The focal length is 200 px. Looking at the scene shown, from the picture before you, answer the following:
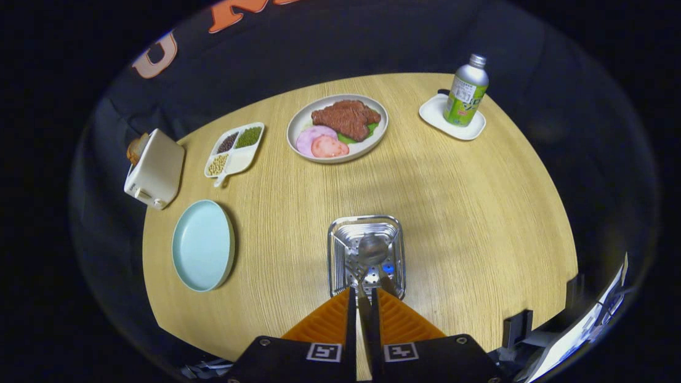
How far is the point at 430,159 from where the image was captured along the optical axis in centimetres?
33.8

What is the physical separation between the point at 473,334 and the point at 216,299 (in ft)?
1.541

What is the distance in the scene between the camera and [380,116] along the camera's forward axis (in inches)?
15.24

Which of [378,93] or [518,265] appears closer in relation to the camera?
[518,265]

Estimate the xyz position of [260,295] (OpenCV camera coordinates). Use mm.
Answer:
(-143, 197, 281)

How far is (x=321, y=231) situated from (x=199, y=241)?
28.4 cm

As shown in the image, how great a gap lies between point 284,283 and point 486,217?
0.354m

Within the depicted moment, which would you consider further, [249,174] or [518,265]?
[249,174]

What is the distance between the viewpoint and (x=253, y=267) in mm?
309

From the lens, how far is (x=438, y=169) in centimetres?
32.5

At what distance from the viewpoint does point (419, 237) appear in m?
0.276

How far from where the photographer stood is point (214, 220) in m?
0.358

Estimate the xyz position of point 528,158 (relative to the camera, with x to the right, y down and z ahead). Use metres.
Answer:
(0.409, -0.101, 0.296)

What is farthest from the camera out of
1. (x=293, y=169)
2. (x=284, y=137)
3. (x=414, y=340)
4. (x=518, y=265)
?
(x=284, y=137)

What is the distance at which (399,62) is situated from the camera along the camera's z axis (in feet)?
1.661

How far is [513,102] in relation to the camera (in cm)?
46.7

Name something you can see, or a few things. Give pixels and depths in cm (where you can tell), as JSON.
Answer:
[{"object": "pale blue plate", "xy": [202, 245], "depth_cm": 34.2}, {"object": "white toaster", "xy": [154, 169]}, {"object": "spoon", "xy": [372, 249]}, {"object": "white coaster", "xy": [436, 115], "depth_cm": 38.8}, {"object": "fork", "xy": [360, 282]}, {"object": "square wire cutlery holder", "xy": [335, 251]}]

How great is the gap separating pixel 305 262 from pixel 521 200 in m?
0.406
